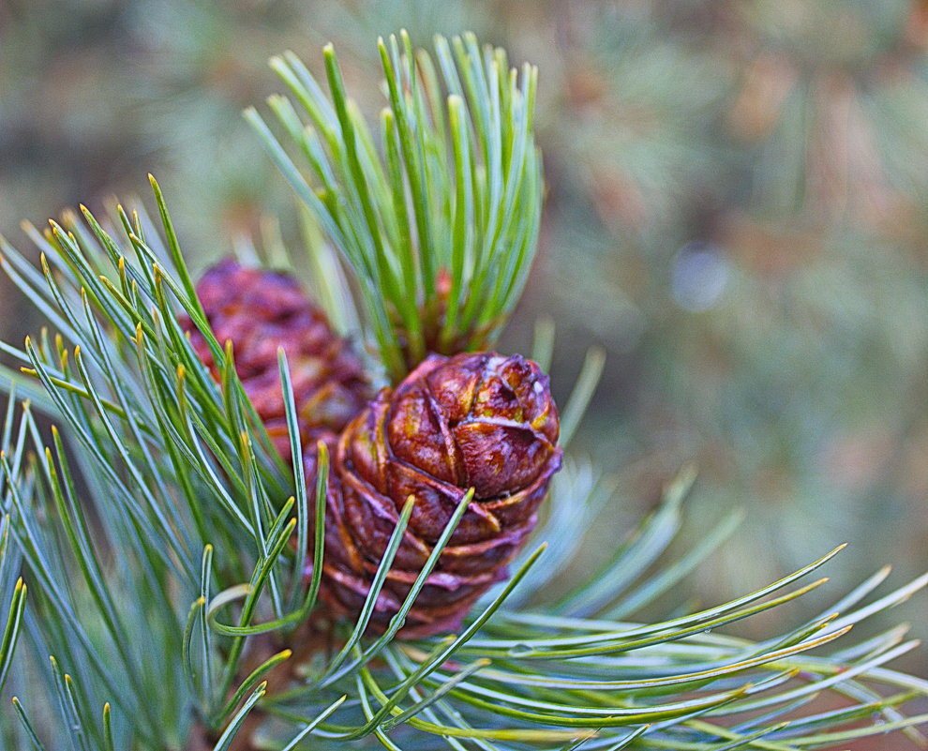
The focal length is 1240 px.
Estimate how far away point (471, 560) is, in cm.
19.4
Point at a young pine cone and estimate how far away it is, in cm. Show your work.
Location: (440, 468)
Edge pixels: (355, 614), (518, 355)
Size in pixels = sqrt((518 - 355)^2 + (614 - 355)^2) = 306 px
Real size ≈ 4.8 cm
Depth = focal length * real size / size in pixels = 1240 * 4.8 / 306 = 19.5 cm
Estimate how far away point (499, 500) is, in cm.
19.3
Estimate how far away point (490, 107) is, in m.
0.220
